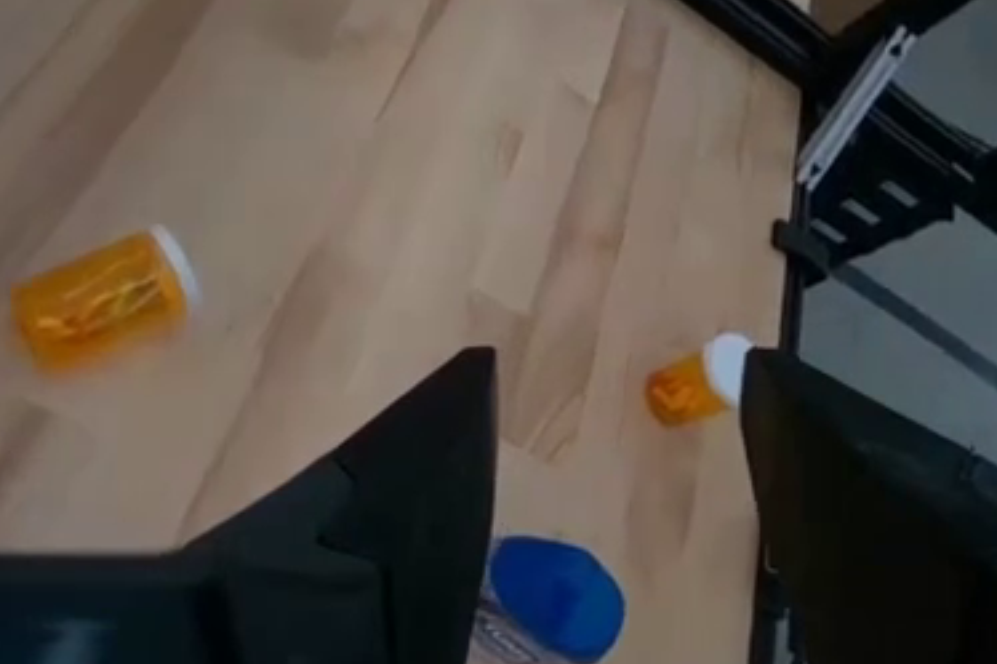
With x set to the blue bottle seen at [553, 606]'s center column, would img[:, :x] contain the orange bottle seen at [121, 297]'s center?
yes

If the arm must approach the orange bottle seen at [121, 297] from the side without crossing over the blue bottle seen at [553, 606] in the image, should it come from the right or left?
left

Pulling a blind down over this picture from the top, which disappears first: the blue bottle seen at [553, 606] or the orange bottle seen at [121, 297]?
the orange bottle

